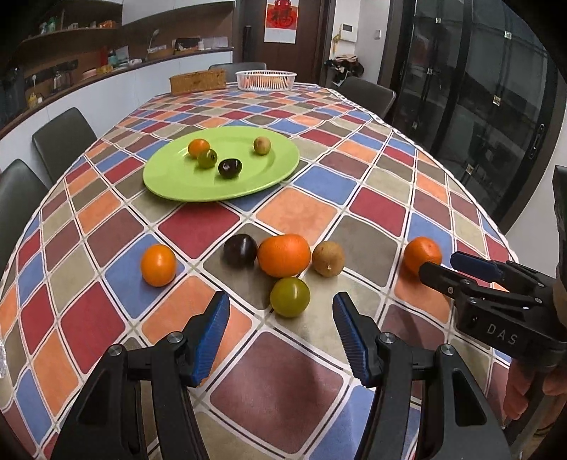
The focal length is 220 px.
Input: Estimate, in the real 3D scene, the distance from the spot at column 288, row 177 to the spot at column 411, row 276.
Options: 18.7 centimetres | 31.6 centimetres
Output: 18.7 centimetres
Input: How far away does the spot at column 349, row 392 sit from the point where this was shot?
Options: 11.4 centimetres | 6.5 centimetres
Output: 11.4 centimetres
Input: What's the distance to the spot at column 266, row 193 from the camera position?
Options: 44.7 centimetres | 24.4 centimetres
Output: 24.4 centimetres
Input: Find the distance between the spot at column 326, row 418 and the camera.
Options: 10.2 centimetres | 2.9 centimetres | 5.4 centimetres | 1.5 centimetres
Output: 10.2 centimetres
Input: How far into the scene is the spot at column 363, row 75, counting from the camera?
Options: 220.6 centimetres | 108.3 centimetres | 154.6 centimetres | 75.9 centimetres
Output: 154.6 centimetres
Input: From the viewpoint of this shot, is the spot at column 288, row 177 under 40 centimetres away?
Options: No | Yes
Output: Yes
